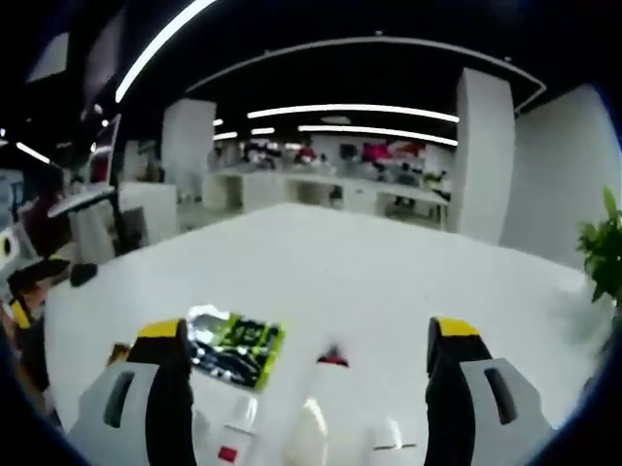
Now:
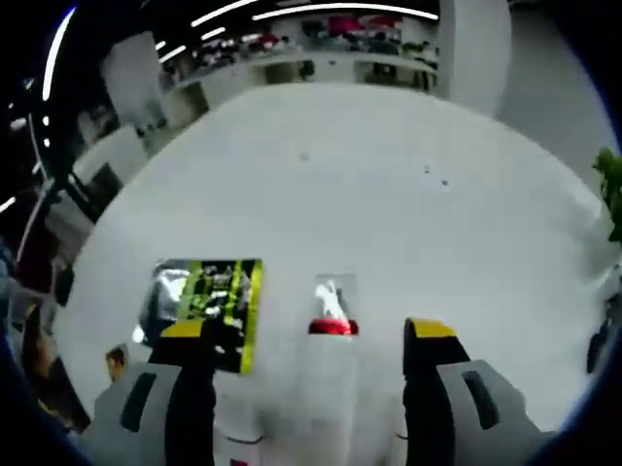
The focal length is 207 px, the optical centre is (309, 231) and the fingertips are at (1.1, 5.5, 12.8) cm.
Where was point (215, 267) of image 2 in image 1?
[247, 326]
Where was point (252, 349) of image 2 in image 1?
[266, 379]
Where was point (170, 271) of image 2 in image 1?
[206, 319]
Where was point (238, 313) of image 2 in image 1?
[261, 356]
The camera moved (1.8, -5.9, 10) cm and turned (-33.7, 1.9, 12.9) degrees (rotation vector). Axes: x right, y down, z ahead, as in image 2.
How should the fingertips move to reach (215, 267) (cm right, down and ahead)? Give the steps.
In image 1: (247, 326)
Lens distortion: too large to triangulate
Depth by eye ≈ 21.3 cm
Right of the camera ≈ -10.6 cm
Down from the camera ≈ 4.0 cm
From the fingertips = (right, down, depth) - fingertips = (-10.6, 4.0, 21.3) - (1.1, 5.5, 12.8) = (-11.7, -1.5, 8.5) cm
Is that point where the fingertips would close? no
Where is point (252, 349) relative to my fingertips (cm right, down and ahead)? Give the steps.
In image 1: (266, 379)
Lens distortion: too large to triangulate
Depth by eye ≈ 15.8 cm
Right of the camera ≈ -5.1 cm
Down from the camera ≈ 10.5 cm
From the fingertips = (right, down, depth) - fingertips = (-5.1, 10.5, 15.8) - (1.1, 5.5, 12.8) = (-6.2, 5.0, 3.0) cm
Is that point where the fingertips would close? no
